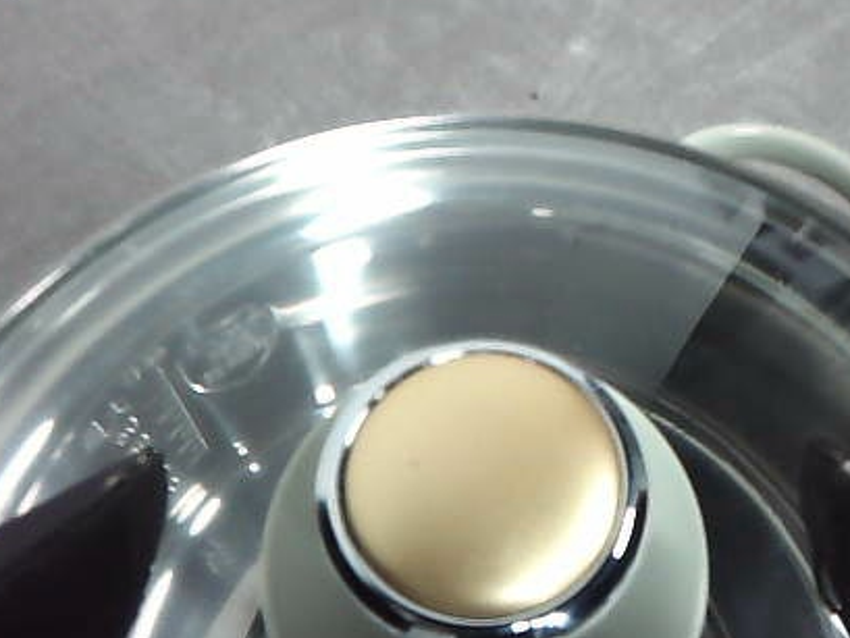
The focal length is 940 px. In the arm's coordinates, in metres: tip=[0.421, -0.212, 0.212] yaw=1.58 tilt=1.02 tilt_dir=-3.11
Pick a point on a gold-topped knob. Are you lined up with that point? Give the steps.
Gold-topped knob: at (481, 501)
Going straight down, the gripper lands at: (484, 474)
Error right in the picture ~ 0.000 m
Error up in the picture ~ -0.004 m
Picture right, in the arm's axes = (cos(yaw), sin(yaw)) = (cos(1.58), sin(1.58)) = (-0.009, 1.000)
Picture up, in the arm's axes = (-sin(yaw), cos(yaw)) = (-1.000, -0.009)
Move = error right * picture right + error up * picture up = 0.000 * (-0.009, 1.000) + (-0.004) * (-1.000, -0.009) = (0.004, 0.000) m
Goal = tip + move = (0.421, -0.212) + (0.004, 0.000) = (0.425, -0.212) m
Distance to move = sqrt(0.004**2 + 0.000**2) = 0.004 m
Lined up (within 0.02 m)? 0.004 < 0.02, so yes
